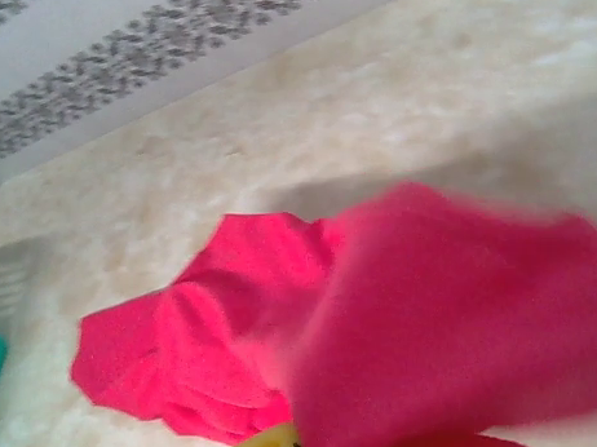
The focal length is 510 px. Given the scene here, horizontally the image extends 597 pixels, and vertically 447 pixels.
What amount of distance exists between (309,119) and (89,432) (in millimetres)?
346

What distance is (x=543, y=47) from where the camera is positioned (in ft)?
1.190

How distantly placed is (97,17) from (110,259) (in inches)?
9.69

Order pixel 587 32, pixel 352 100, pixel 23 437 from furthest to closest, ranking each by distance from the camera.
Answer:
pixel 23 437, pixel 352 100, pixel 587 32

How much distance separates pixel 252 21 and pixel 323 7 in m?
0.073

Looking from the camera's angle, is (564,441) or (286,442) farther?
(564,441)

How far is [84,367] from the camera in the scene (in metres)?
0.472

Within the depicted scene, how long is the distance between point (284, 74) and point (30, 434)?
0.441 m

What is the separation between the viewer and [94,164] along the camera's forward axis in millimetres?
669

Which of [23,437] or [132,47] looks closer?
[23,437]

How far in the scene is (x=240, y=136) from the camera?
0.515 meters

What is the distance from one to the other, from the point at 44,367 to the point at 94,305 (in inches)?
3.47

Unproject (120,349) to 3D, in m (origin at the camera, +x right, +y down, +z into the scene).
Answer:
(-0.159, 0.113, 0.451)

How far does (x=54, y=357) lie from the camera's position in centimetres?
53.0

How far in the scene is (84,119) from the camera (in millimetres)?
667

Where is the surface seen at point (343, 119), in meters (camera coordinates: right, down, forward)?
(0.039, -0.089, 0.445)

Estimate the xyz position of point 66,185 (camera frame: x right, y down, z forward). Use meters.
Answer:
(-0.310, -0.050, 0.688)

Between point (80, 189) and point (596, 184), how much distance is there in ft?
1.908

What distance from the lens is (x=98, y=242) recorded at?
0.580 metres

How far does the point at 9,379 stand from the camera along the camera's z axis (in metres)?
0.561

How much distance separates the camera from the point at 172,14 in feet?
1.693

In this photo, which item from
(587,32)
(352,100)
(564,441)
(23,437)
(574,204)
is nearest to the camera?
(564,441)

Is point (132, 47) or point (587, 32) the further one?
point (132, 47)
